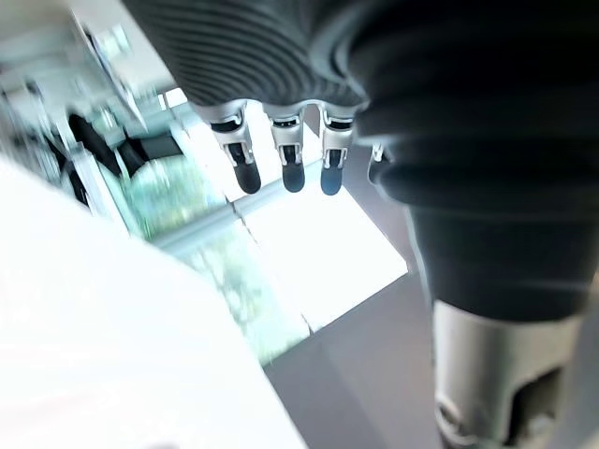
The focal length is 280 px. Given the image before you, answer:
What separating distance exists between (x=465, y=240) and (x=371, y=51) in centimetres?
4.3

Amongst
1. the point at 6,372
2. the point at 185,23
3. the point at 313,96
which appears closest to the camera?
the point at 185,23

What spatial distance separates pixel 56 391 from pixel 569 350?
325 mm

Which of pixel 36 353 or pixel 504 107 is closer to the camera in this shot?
pixel 504 107

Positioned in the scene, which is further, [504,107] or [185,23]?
[185,23]

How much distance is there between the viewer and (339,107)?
0.370ft

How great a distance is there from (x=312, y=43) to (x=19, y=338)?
31.9 centimetres

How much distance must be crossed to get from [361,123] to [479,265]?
0.135 ft

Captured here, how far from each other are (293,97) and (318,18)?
0.111 feet

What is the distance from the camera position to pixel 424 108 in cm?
5.4

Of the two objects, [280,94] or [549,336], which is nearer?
[549,336]

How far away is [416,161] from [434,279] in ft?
0.10

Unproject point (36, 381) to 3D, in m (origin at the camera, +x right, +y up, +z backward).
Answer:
(-0.211, -0.115, -0.218)

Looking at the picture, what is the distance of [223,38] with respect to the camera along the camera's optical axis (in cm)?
7.3

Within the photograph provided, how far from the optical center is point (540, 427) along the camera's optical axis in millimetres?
67

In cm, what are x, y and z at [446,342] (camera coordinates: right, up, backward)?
(3.6, -2.8, -7.2)

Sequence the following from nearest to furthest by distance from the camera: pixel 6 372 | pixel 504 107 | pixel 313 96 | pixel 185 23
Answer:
pixel 504 107 < pixel 185 23 < pixel 313 96 < pixel 6 372

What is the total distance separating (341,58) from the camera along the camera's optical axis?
62 millimetres

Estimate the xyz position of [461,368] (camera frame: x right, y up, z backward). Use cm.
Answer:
(3.8, -3.3, -7.0)

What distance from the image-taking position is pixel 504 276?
6.0cm

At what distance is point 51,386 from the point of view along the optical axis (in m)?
0.23

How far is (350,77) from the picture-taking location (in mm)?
63

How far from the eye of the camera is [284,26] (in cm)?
6.9
